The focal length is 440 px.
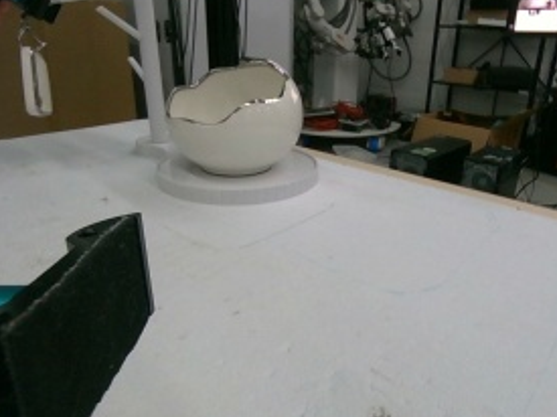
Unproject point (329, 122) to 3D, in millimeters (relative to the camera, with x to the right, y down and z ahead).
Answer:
(373, -625, 3190)

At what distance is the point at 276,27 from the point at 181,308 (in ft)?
8.684

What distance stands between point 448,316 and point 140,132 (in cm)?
55.7

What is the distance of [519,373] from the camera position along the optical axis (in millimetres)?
200

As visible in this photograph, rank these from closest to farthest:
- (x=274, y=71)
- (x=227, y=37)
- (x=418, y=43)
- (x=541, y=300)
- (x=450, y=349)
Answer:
(x=450, y=349) < (x=541, y=300) < (x=274, y=71) < (x=227, y=37) < (x=418, y=43)

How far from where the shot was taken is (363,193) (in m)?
0.429

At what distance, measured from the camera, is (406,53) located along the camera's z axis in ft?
10.808

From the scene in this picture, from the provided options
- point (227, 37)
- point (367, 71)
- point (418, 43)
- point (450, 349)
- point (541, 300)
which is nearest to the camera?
point (450, 349)

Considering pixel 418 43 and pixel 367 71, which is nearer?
pixel 418 43

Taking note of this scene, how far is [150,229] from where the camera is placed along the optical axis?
1.169 ft

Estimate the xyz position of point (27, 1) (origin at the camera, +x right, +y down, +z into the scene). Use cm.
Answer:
(-24.0, -20.0, 44.1)

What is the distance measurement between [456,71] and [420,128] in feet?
2.041

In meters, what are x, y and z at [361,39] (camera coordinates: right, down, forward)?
(0.582, -1.178, 3.035)

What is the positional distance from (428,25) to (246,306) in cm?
339.3

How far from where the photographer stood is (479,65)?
2.933 meters

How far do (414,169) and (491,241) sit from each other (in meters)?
1.389

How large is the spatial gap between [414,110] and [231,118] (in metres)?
3.299

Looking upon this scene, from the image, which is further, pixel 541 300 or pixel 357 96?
pixel 357 96

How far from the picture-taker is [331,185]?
45.2cm

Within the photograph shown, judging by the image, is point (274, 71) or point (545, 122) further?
point (545, 122)

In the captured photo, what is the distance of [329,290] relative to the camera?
0.889 feet

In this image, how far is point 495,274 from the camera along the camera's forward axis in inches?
11.14

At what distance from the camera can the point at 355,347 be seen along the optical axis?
0.727 ft
